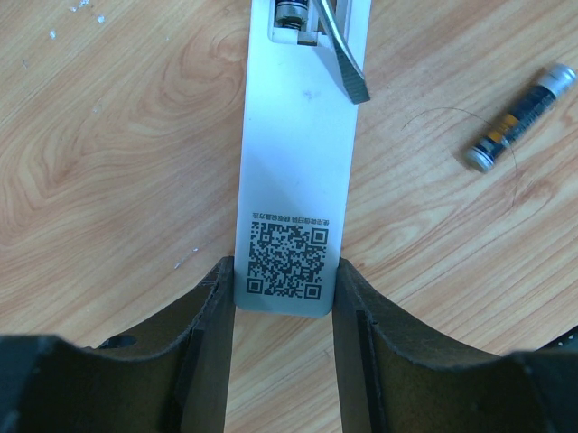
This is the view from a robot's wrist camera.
Q1. what's the forward distance to the dark battery at x=554, y=83 from the fingertips along the tool axis
A. 7.8cm B. 4.1cm
A1. B.

Q2. In the left-right direction, how far is the dark battery at x=554, y=83 from the fingers?
A. 9.4cm left B. 9.4cm right
A2. B.

